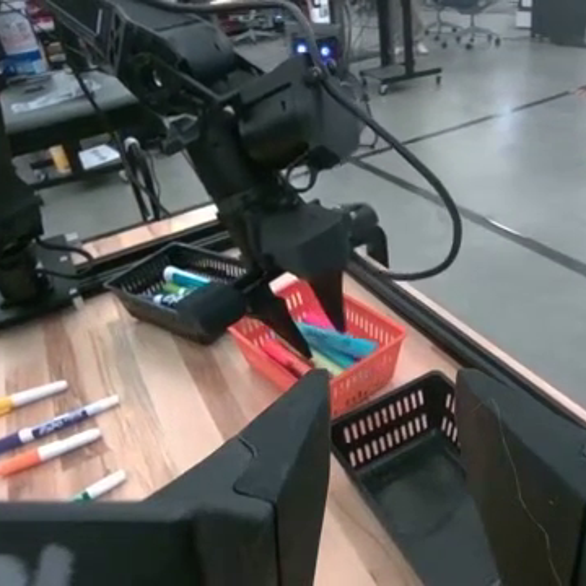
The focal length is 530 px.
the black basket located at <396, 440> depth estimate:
426 millimeters
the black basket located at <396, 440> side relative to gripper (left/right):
Right
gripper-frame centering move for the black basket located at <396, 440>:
Right: 33 millimeters, then down: 204 millimeters
